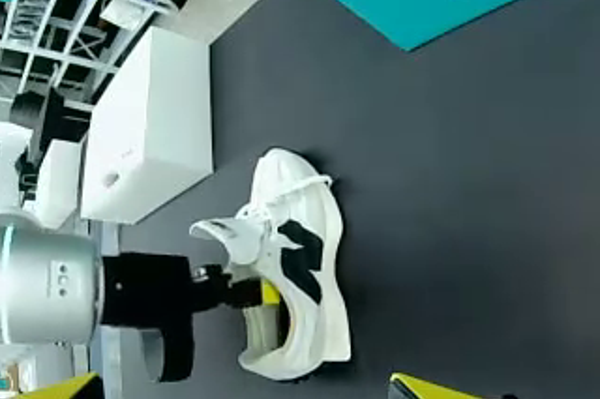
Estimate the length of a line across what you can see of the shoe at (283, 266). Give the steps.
Actual size ≈ 23.6 cm
Edge pixels: (253, 186), (321, 363)
Size in the image = sqrt((321 - 253)^2 + (363 - 186)^2) = 190 px
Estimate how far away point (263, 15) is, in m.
0.638
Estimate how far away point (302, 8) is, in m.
0.556
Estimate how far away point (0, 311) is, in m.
0.250
